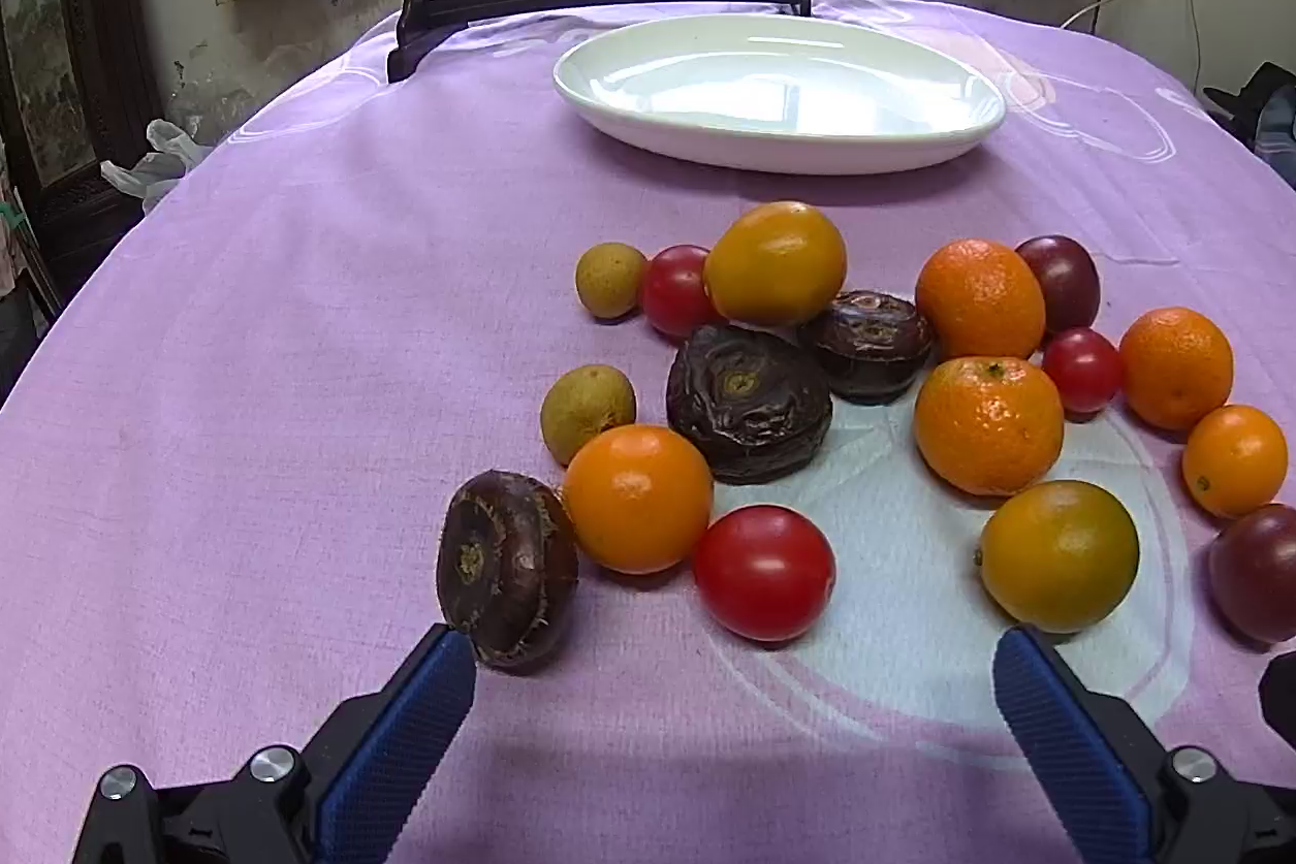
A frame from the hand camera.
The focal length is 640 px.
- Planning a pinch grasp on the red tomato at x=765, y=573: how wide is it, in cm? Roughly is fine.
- ~3 centimeters
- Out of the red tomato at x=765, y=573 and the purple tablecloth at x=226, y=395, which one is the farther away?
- The purple tablecloth
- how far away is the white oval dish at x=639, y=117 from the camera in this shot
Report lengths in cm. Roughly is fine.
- ~24 centimeters
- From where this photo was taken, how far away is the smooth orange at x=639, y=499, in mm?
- ~134 millimeters
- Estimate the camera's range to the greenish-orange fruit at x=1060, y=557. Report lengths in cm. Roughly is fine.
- ~13 centimeters
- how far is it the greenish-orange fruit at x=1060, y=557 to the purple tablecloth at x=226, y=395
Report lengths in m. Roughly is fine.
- ~0.28 meters
